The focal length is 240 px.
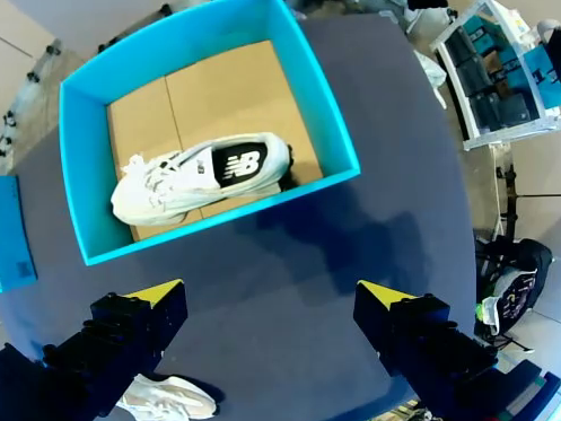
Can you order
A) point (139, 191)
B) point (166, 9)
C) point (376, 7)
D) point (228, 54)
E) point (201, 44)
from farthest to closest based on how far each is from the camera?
1. point (376, 7)
2. point (166, 9)
3. point (228, 54)
4. point (201, 44)
5. point (139, 191)

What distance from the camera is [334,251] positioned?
39.7cm

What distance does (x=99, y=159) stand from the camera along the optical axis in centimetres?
31.7

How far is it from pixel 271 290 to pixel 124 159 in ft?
1.168

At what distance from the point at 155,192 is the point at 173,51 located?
9.53 inches

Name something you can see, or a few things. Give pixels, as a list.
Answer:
- table sneaker (166, 401)

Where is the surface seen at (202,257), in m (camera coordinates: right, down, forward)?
(-0.132, 0.082, 0.385)

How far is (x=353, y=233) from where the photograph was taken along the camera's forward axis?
39.7cm

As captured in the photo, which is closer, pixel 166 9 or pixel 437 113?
pixel 437 113

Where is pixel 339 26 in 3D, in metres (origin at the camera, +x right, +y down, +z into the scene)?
(0.128, -0.383, 0.378)

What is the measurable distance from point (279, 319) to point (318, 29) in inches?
22.37

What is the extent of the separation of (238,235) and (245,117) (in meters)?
0.196

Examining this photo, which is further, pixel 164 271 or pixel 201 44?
pixel 164 271

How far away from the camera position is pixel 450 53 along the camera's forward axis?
1.041 meters

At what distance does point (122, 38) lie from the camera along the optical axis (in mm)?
1040

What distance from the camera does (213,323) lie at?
15.42 inches

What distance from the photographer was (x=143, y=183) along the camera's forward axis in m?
0.284

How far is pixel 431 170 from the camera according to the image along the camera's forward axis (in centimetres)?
40.1
